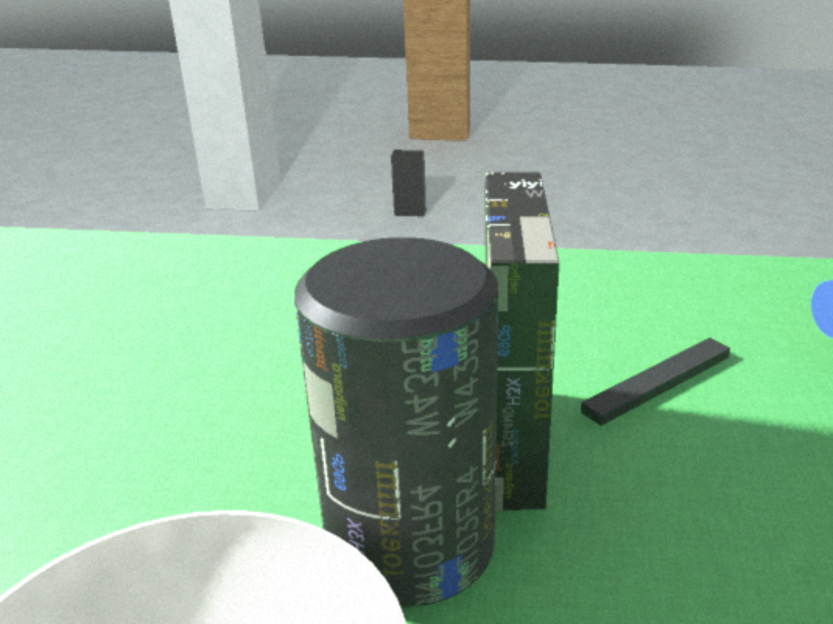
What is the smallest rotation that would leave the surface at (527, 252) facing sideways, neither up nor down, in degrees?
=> 89
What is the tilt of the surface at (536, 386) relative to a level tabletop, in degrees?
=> 90
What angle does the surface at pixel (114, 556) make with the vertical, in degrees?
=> 29
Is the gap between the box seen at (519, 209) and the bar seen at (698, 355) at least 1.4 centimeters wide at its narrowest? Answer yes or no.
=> yes
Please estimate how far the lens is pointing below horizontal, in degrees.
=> 30
